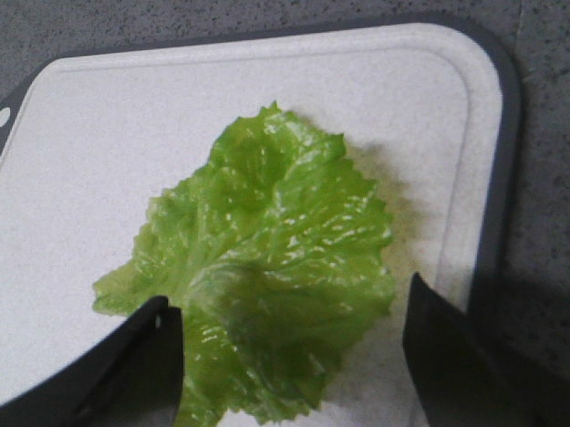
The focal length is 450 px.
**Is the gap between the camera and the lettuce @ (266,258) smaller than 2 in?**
No

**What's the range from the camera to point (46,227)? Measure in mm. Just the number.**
249

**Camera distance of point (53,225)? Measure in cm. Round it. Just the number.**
25

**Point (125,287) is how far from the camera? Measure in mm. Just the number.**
188

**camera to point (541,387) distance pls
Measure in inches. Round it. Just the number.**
3

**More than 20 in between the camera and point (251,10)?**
No

